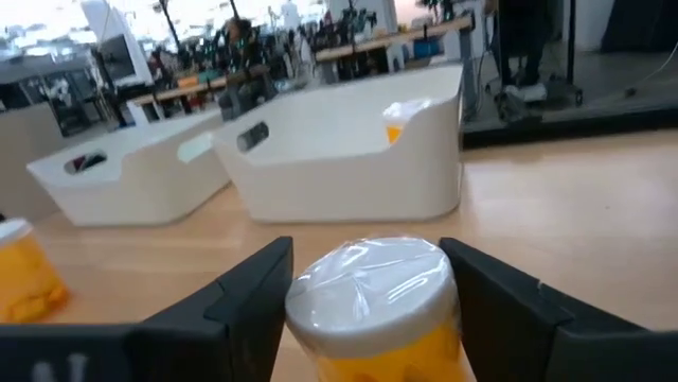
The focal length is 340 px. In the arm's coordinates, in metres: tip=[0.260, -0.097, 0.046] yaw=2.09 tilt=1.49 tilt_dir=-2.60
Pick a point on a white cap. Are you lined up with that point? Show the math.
White cap: pixel (371, 285)
Going straight down, the gripper lands: below the picture
Offset right in the picture ≈ 0.000 m
Offset up in the picture ≈ -0.024 m, after correcting for the viewing angle (in raw pixels, the point is above the landing spot)
Picture right, in the arm's axes = (cos(yaw), sin(yaw)) = (cos(2.09), sin(2.09)) = (-0.496, 0.868)
Picture up, in the arm's axes = (-sin(yaw), cos(yaw)) = (-0.868, -0.496)
Move = offset right × picture right + offset up × picture up = 0.000 × (-0.496, 0.868) + (-0.024) × (-0.868, -0.496) = (0.021, 0.012) m
Target = tip + move = (0.260, -0.097) + (0.021, 0.012) = (0.281, -0.085) m
Length of the move = √(0.021² + 0.012²) = 0.024 m
Lined up (within 0.02 m)? 0.024 ≥ 0.02, so no
